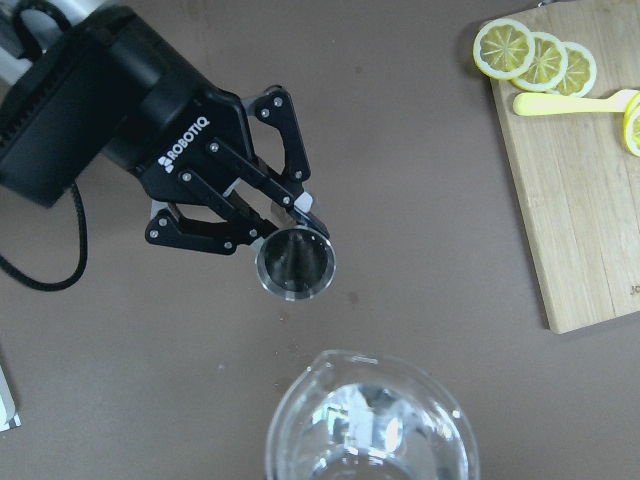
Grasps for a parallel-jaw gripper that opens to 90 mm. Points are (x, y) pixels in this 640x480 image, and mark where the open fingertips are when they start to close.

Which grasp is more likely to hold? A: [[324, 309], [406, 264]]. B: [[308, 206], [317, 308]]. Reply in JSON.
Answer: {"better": "B", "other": "misses"}

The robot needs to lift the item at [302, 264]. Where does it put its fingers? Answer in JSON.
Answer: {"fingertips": [[243, 251], [348, 267]]}

